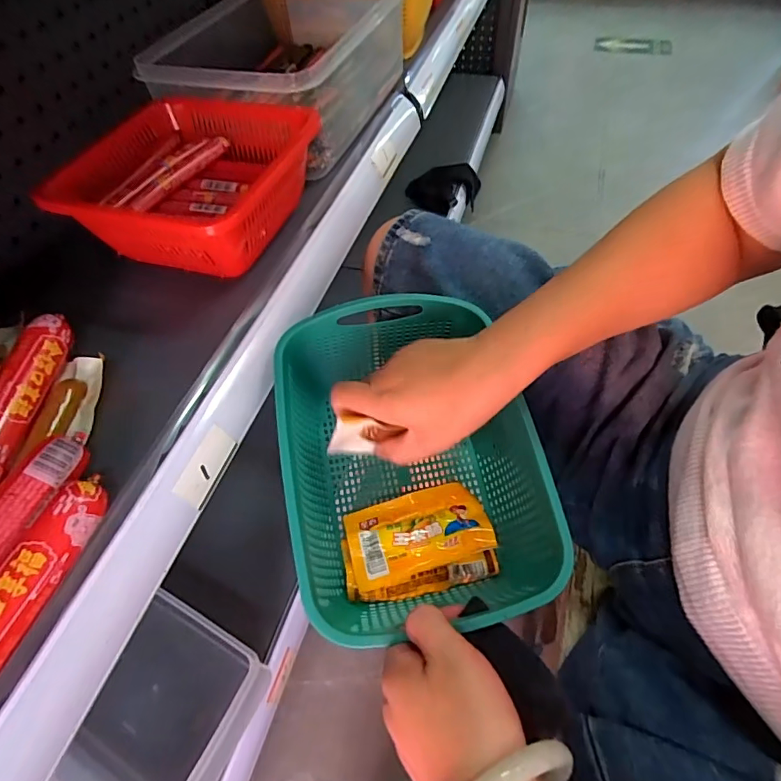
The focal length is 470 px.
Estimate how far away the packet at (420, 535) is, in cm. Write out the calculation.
Endpoints: (344, 562), (492, 525)
True span ≈ 12.5 cm
Span in pixels = √((492 - 344)² + (562 - 525)²) = 153 px
Depth = focal length × true span / span in pixels = 470 × 12.5 / 153 = 38.4 cm
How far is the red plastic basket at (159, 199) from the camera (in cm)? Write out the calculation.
Endpoints: (37, 188), (304, 186)
True span ≈ 23.7 cm
Span in pixels = √((304 - 37)² + (188 - 186)²) = 267 px
Depth = focal length × true span / span in pixels = 470 × 23.7 / 267 = 41.7 cm
